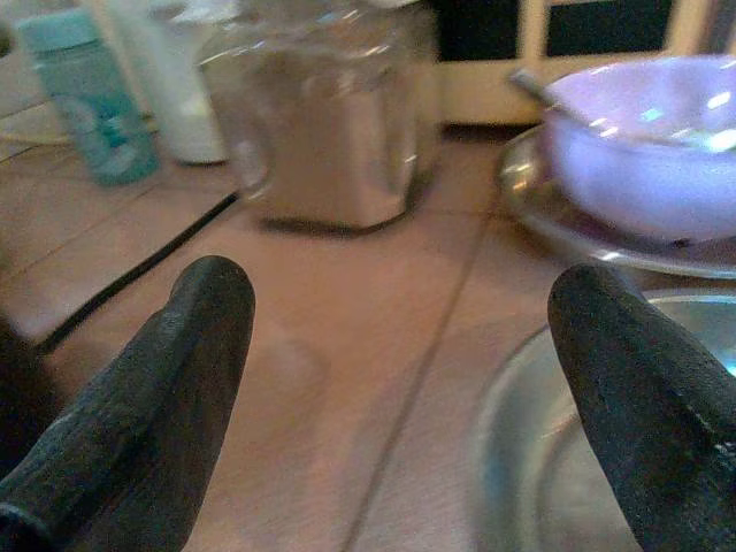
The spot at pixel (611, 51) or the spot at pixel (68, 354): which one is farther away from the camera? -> The spot at pixel (611, 51).
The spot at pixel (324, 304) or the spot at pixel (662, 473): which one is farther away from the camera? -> The spot at pixel (324, 304).
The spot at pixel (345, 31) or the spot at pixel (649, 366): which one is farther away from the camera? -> The spot at pixel (345, 31).
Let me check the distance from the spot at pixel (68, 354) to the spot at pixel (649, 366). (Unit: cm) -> 26.1cm.
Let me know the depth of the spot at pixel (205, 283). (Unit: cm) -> 8.6cm.
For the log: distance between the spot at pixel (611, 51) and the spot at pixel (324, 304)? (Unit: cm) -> 23.8cm.
